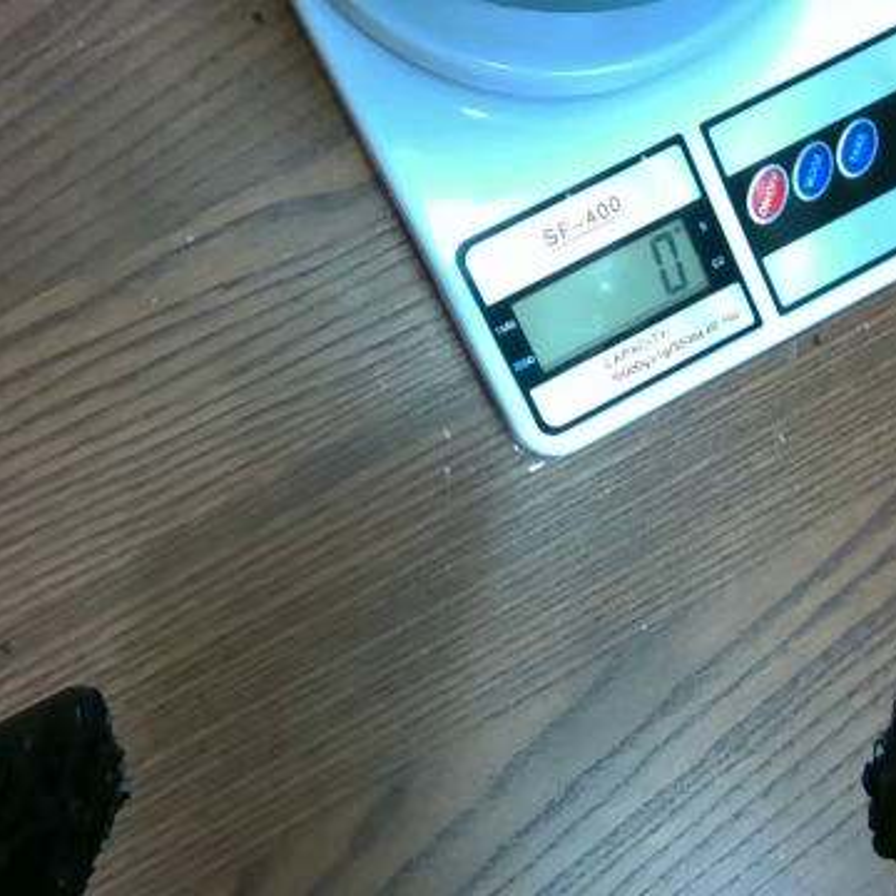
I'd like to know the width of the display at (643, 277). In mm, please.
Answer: 20 millimetres
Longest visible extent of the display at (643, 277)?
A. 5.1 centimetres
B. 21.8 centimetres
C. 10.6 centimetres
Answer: A.
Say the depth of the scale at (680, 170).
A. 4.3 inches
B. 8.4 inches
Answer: B.
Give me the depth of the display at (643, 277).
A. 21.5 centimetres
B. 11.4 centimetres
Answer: A.
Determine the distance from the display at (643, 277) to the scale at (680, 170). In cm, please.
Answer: 2.9 centimetres
